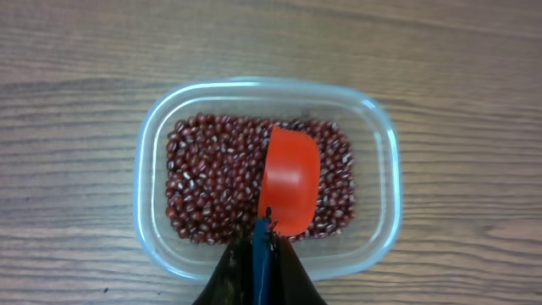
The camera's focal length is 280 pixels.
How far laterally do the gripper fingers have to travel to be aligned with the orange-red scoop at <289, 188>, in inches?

0.4 inches to the right.

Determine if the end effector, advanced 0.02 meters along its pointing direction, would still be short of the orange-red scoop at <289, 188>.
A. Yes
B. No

A. Yes

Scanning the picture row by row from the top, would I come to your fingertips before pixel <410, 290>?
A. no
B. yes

B. yes

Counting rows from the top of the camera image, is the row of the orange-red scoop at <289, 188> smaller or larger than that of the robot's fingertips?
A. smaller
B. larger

A. smaller

